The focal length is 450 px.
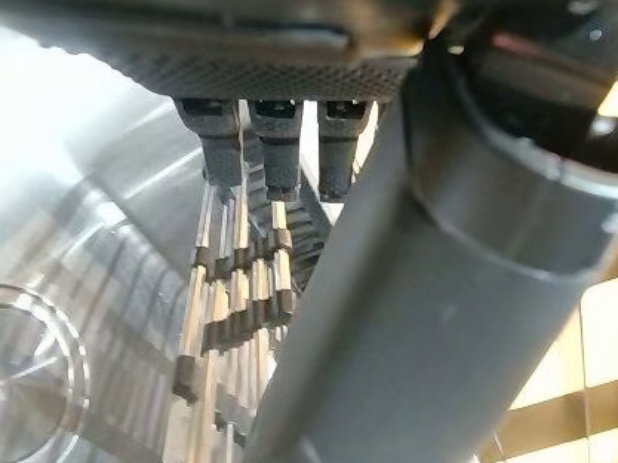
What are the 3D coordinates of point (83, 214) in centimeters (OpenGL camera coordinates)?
(-20.0, 1.5, -41.5)

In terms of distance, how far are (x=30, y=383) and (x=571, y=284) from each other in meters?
0.355

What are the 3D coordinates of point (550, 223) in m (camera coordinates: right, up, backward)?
(0.027, 0.001, -0.049)

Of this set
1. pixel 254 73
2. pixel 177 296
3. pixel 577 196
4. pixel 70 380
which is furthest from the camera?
pixel 177 296

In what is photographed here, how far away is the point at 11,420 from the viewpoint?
0.296 m

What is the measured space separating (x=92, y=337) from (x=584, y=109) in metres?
0.391

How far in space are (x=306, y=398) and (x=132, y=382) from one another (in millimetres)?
362

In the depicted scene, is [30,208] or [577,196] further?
[30,208]

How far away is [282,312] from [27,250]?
0.759 feet

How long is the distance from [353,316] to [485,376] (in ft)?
0.064

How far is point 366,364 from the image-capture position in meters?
0.062

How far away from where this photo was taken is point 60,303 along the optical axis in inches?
14.14

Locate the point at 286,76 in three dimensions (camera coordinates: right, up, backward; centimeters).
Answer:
(-0.3, 2.4, -7.0)

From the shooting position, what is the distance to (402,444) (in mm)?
66

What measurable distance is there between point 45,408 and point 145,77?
1.056 ft

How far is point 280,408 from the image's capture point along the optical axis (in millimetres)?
75

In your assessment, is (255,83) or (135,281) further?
(135,281)

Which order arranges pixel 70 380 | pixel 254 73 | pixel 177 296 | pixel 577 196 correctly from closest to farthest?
pixel 577 196, pixel 254 73, pixel 70 380, pixel 177 296

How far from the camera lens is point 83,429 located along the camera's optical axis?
33.3 cm

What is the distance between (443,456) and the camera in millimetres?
67

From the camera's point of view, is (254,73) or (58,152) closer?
(254,73)

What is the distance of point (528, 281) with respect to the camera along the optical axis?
0.172 ft

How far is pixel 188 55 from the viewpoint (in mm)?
63
